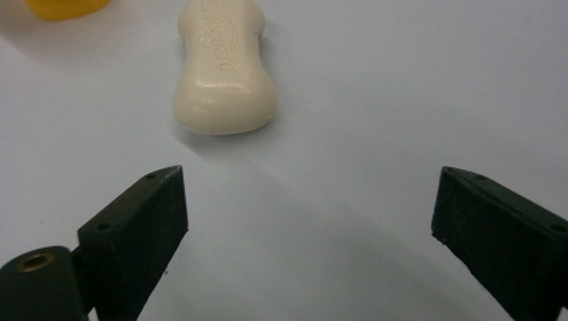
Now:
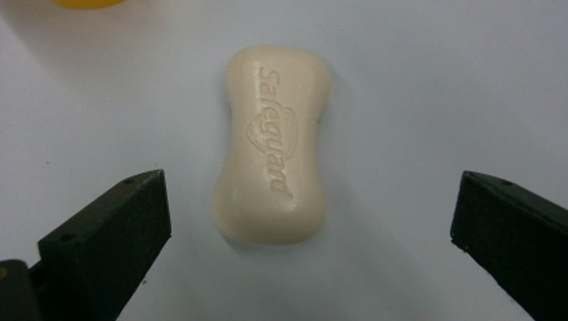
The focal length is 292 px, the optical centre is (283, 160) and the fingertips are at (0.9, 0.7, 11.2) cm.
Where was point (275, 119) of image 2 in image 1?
[217, 28]
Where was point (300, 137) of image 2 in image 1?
[240, 36]
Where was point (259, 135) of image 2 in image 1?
[205, 39]
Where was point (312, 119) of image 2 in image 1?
[250, 28]
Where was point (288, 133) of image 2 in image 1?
[229, 34]
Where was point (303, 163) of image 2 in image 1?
[245, 52]
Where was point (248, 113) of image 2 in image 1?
[195, 28]
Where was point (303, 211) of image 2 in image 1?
[252, 84]
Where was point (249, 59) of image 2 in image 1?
[193, 1]
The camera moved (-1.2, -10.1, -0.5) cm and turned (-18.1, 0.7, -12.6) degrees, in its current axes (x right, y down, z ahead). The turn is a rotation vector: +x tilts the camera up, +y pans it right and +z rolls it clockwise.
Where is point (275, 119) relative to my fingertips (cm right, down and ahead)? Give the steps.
Same point in image 1: (217, 28)
Lens distortion: small
Without the rotation = (217, 28) rotated by (18.1, -0.7, 12.6) degrees = (246, -123)
Disparity in y = -123 - 119 = -242 px
Pixels from centre = -123 - 160 = -283 px
Depth = (focal length * move down - pixels from centre * move ahead) / disparity = (292 * (-10.1) - (-283) * (-0.5)) / (-242) = (-2949.2 - 141.5) / (-242) = -3090.7 / (-242) = 12.8 cm
Right of the camera = (x - centre x) * depth / focal length = (275 - 283) * 12.8 / 292 = -0.4 cm
Down from the camera = (y - centre y) * depth / focal length = (119 - 160) * 12.8 / 292 = -1.8 cm
From the fingertips = (right, down, depth) - fingertips = (-0.4, -1.8, 12.8) - (0.9, 0.7, 11.2) = (-1.3, -2.5, 1.6) cm
Between the fingers? no
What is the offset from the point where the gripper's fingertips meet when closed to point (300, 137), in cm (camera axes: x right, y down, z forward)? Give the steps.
Same point in image 1: (240, 36)
Lens distortion: small
Without the rotation = (240, 36) rotated by (18.1, -0.7, 12.6) degrees = (272, -104)
Disparity in y = -104 - 137 = -241 px
Pixels from centre = -104 - 160 = -264 px
Depth = (focal length * move down - pixels from centre * move ahead) / disparity = (292 * (-10.1) - (-264) * (-0.5)) / (-241) = (-2949.2 - 132) / (-241) = -3081.2 / (-241) = 12.8 cm
Right of the camera = (x - centre x) * depth / focal length = (300 - 283) * 12.8 / 292 = 0.7 cm
Down from the camera = (y - centre y) * depth / focal length = (137 - 160) * 12.8 / 292 = -1.0 cm
From the fingertips = (right, down, depth) - fingertips = (0.7, -1.0, 12.8) - (0.9, 0.7, 11.2) = (-0.2, -1.7, 1.6) cm
Between the fingers? no
